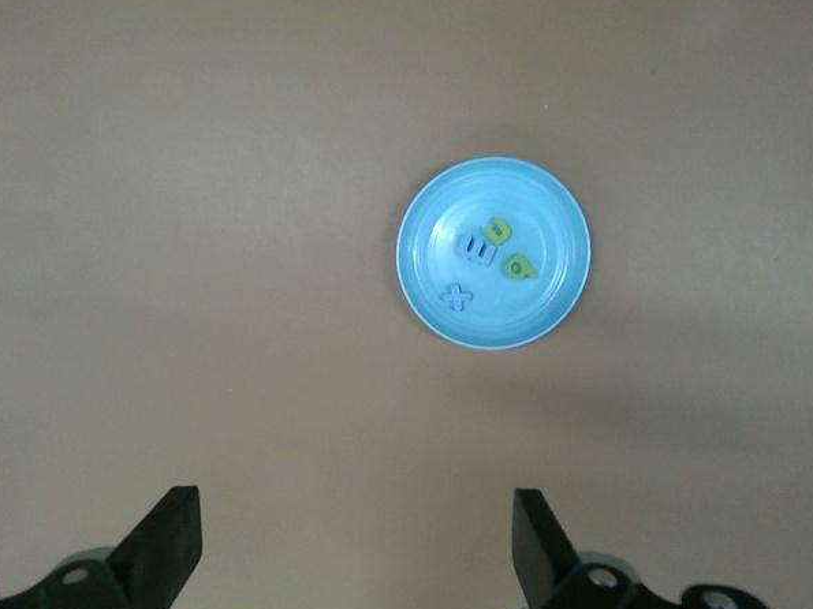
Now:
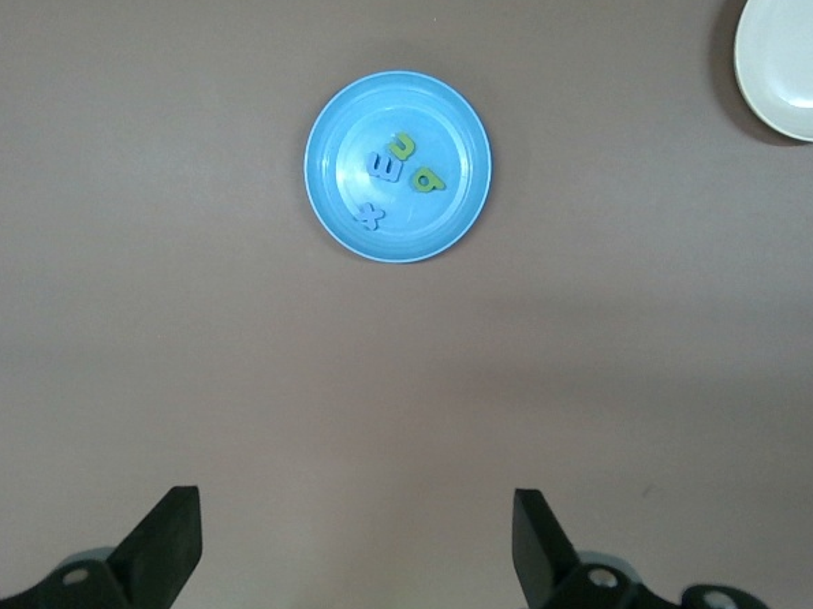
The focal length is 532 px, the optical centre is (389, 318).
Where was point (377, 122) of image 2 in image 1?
[476, 204]
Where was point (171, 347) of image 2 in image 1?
[239, 399]
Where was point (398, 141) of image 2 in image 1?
[494, 225]
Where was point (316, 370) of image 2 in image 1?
[380, 442]
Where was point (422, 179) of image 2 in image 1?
[515, 266]
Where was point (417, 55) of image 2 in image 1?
[525, 141]
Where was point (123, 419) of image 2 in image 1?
[182, 462]
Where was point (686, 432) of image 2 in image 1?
[764, 562]
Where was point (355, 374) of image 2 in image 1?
[419, 452]
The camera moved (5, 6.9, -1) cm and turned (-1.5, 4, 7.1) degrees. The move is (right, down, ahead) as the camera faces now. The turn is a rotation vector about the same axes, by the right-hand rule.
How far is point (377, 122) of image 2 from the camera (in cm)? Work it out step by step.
Match in image 1: (476, 204)
Lens distortion: small
With the camera's turn undone = (476, 204) rotated by (1.5, -4, -7.1) degrees = (423, 183)
Disparity in y = 183 - 122 = 61 px
Pixels from centre = 183 - 318 = -135 px
Depth = (focal length * move down - pixels from centre * move ahead) / disparity = (532 * 6.9 - (-135) * (-1)) / 61 = (3670.8 - 135) / 61 = 3535.8 / 61 = 58.0 cm
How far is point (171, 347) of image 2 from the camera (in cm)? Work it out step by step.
Match in image 1: (239, 399)
Lens distortion: small
With the camera's turn undone = (239, 399) rotated by (1.5, -4, -7.1) degrees = (209, 407)
Disparity in y = 407 - 347 = 60 px
Pixels from centre = 407 - 318 = 89 px
Depth = (focal length * move down - pixels from centre * move ahead) / disparity = (532 * 6.9 - 89 * (-1)) / 60 = (3670.8 - (-89)) / 60 = 3759.8 / 60 = 62.7 cm
